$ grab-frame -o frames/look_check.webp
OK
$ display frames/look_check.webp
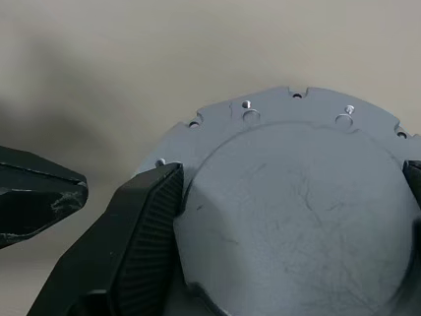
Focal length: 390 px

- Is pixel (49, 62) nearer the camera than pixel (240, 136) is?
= no
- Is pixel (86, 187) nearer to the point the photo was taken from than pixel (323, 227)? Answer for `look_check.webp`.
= no
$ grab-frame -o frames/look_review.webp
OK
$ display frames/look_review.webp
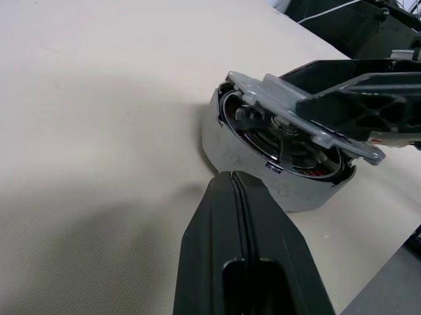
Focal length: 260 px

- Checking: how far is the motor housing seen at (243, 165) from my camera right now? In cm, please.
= 13.3
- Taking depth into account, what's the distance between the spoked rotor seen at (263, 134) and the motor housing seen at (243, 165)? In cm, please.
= 1.9
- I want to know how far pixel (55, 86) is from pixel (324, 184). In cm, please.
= 15.6
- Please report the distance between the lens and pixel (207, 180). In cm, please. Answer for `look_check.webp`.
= 9.4
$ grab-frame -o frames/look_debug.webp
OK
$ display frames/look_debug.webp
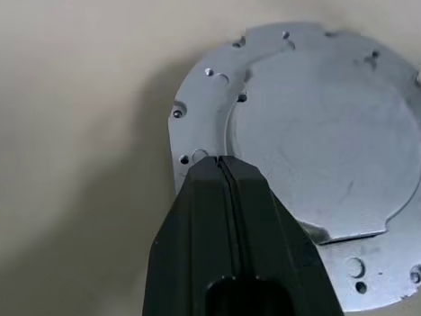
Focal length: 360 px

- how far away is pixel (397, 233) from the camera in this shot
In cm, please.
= 10.9
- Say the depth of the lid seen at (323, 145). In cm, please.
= 11.3
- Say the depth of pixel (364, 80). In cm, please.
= 12.6
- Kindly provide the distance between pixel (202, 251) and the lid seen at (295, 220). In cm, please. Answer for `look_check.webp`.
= 2.2
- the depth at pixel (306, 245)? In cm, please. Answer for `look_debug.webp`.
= 6.6
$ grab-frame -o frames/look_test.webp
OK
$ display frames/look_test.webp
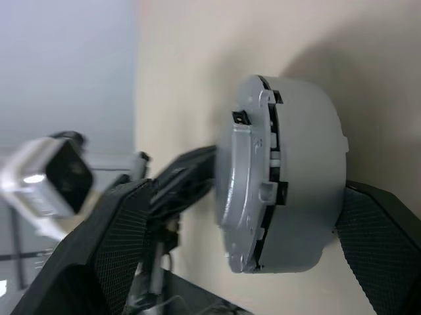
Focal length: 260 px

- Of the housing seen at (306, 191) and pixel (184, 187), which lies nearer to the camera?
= housing seen at (306, 191)
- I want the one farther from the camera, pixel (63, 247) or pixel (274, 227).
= pixel (274, 227)
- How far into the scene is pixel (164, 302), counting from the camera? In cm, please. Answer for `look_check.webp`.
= 8.3
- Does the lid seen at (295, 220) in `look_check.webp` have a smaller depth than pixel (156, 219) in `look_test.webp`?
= yes
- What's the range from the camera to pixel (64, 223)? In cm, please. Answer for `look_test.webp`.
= 15.2
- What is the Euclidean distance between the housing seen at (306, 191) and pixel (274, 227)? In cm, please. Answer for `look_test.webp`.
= 1.5
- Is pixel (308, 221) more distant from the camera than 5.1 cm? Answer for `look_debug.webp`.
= yes
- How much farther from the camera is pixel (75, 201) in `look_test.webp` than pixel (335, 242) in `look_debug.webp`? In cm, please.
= 5.0
